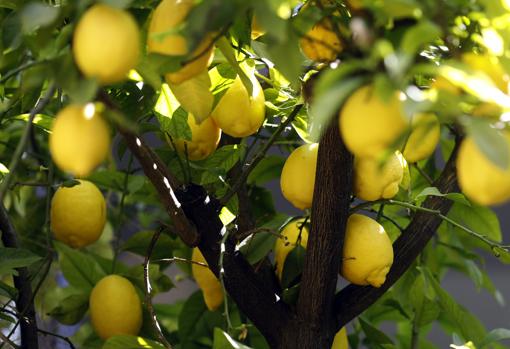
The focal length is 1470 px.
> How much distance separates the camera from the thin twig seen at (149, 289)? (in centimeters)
184.4 cm
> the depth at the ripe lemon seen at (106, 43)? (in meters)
1.313 m
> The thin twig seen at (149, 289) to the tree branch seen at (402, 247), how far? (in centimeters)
35.0 cm
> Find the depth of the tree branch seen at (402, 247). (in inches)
77.1 in
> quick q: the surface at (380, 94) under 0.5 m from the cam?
no
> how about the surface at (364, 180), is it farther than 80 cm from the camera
yes
